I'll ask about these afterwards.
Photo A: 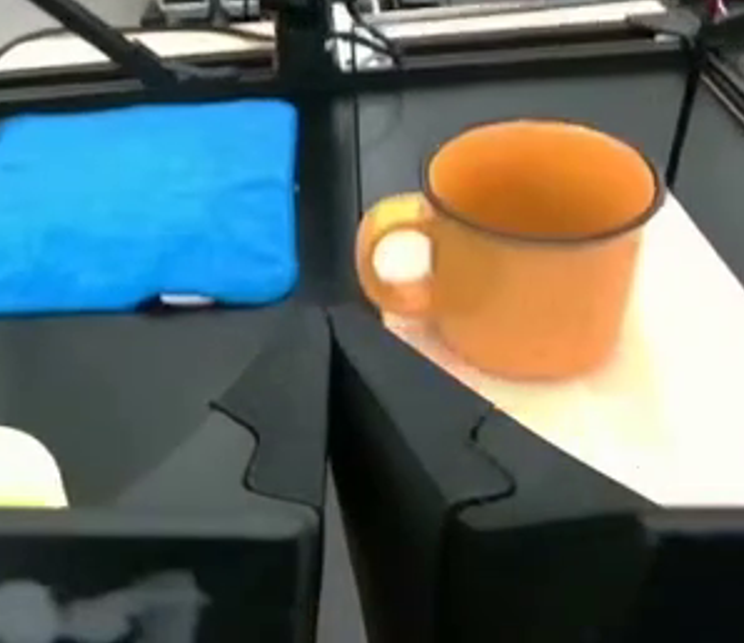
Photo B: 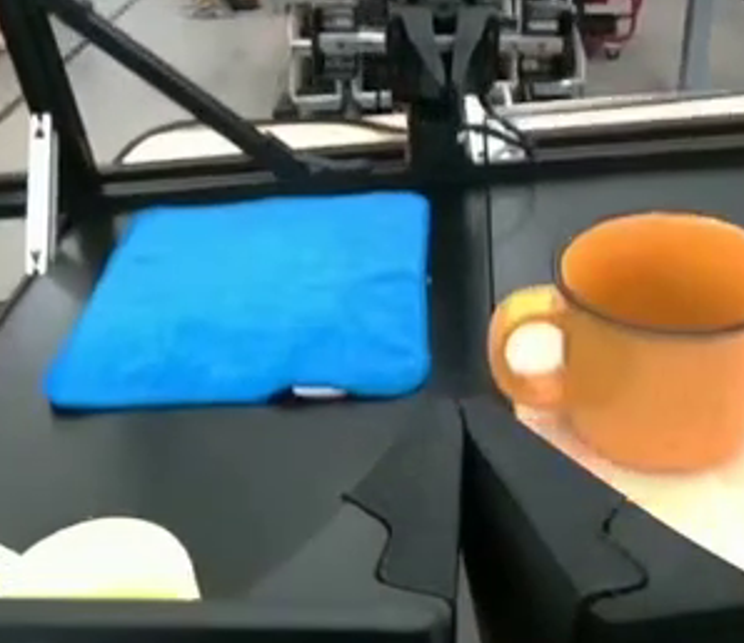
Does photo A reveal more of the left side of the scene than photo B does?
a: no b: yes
a
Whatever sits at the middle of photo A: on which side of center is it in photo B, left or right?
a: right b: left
a
